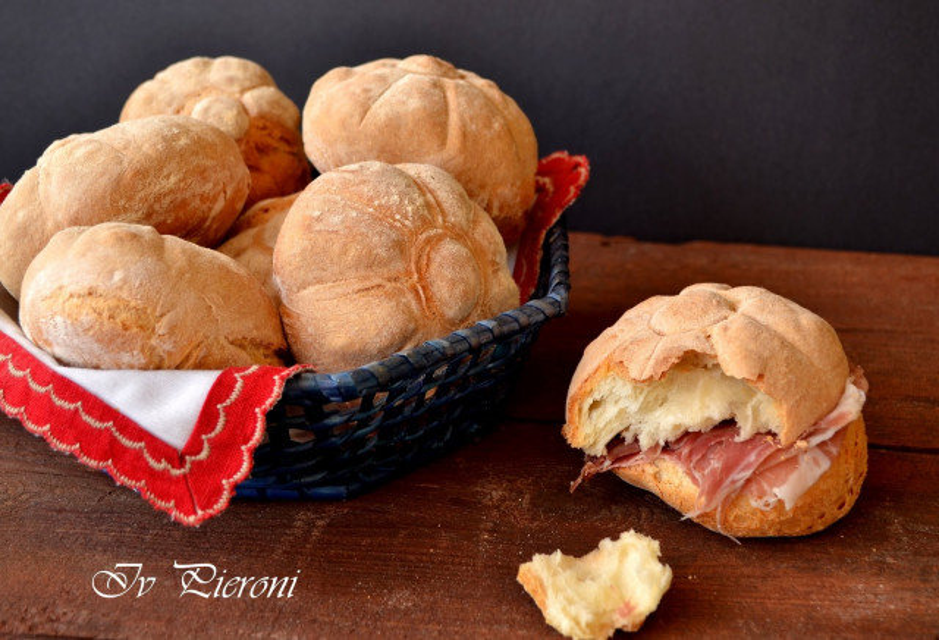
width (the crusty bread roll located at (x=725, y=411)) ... 10.5 cm
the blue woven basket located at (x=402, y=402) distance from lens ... 48.3 cm
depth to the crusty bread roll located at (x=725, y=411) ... 48.3 cm
